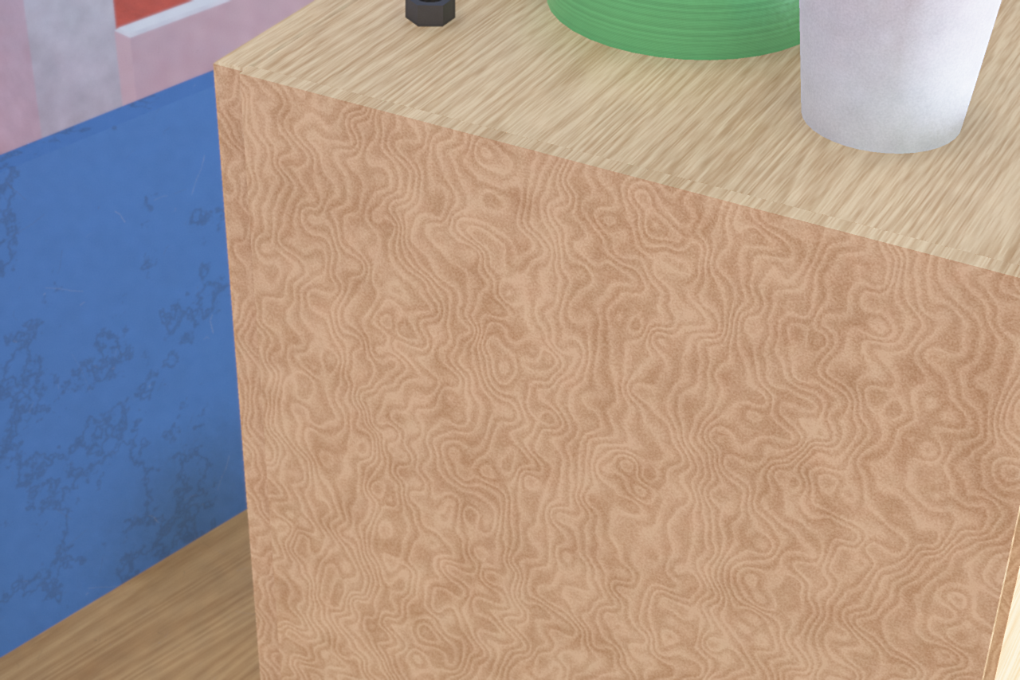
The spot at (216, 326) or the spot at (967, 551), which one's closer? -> The spot at (967, 551), by the look of it.
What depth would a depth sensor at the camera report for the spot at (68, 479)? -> I'd estimate 130 centimetres.
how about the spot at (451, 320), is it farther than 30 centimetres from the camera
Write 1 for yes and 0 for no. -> 1
